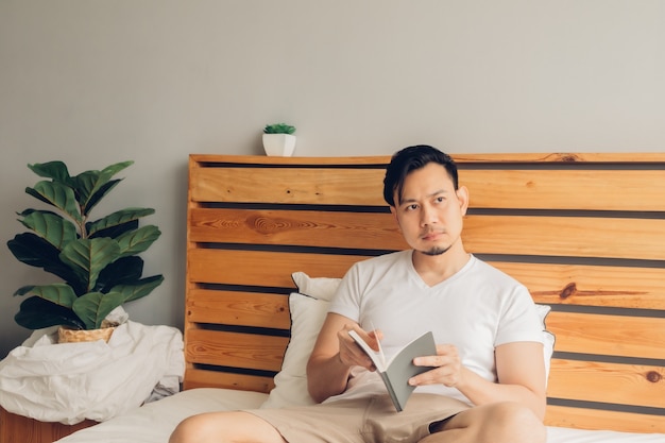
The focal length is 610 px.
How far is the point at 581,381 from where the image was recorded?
1870 millimetres

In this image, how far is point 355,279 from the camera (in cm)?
179

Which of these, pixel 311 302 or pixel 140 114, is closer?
pixel 311 302

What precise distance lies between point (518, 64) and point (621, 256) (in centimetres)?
70

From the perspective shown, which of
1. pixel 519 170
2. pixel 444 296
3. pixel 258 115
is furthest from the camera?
pixel 258 115

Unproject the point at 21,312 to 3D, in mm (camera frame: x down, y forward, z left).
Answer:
(327, 2172, 1111)

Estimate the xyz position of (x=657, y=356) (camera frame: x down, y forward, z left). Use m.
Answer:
(0.40, 1.81, -0.97)

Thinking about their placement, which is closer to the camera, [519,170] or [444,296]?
[444,296]

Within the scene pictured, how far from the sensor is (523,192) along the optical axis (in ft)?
6.33

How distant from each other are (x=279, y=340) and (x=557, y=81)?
130cm

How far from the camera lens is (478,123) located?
2.05m

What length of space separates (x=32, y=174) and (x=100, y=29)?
707 mm

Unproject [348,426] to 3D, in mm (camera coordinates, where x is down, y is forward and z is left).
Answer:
(482, 1427, -39)

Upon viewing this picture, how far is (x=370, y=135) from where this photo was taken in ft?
7.20

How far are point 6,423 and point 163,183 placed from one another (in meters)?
1.03

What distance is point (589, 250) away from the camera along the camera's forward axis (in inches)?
73.6

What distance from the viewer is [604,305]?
185 centimetres

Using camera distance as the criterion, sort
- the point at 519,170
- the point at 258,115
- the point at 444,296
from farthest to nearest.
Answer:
the point at 258,115 → the point at 519,170 → the point at 444,296

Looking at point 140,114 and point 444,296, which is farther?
point 140,114

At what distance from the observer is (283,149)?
220 cm

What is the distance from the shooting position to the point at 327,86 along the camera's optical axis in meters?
2.25

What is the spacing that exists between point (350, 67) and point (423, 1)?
0.34m

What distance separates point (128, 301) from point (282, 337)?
0.62m
